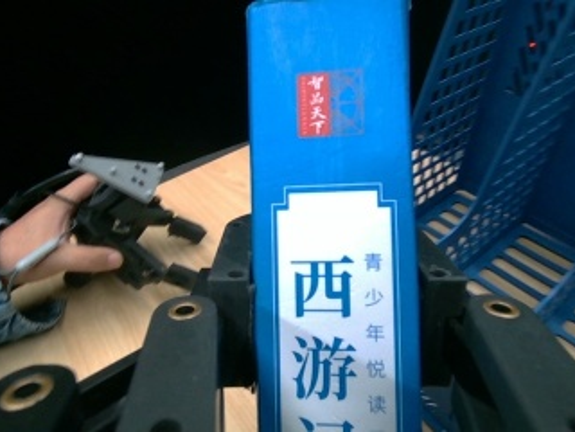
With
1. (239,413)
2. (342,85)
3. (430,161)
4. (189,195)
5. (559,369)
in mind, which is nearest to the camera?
(559,369)

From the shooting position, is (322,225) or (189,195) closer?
(322,225)

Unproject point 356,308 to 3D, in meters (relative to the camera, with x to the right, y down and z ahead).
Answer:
(0.013, 0.018, 0.076)

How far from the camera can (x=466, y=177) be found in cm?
47.3

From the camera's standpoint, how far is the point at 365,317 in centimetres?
7.6

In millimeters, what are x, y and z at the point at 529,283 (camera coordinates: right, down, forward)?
(238, 67, 385)

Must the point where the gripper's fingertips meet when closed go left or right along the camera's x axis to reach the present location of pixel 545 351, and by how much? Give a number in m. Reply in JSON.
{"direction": "right", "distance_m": 0.031}

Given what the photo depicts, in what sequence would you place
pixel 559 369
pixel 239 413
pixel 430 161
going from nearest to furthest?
1. pixel 559 369
2. pixel 239 413
3. pixel 430 161

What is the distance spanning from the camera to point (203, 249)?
463 mm

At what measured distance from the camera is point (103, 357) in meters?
0.364

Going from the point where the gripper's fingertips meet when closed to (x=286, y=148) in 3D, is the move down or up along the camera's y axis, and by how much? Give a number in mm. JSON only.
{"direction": "up", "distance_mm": 20}

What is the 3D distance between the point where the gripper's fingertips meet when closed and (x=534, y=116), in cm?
27.4

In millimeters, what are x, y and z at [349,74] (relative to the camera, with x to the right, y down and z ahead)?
(12, -28, 76)

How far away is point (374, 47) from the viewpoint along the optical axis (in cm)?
7.6

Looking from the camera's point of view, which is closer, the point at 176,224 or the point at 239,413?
the point at 239,413

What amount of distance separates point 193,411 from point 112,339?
37.8cm

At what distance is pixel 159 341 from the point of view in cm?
6.2

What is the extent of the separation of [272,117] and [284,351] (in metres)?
0.046

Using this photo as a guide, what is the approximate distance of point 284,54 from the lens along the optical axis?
0.255ft

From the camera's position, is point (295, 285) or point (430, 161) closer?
point (295, 285)

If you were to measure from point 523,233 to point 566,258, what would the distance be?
46mm

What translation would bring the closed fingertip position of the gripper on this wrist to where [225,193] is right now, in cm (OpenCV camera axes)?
(-9.4, -3.8, 43.0)

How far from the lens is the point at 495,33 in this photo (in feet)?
1.179

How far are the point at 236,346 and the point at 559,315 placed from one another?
38.5cm

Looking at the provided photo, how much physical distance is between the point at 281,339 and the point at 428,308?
0.030 meters

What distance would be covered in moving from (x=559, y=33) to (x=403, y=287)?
0.910 ft

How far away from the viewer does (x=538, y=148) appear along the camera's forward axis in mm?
346
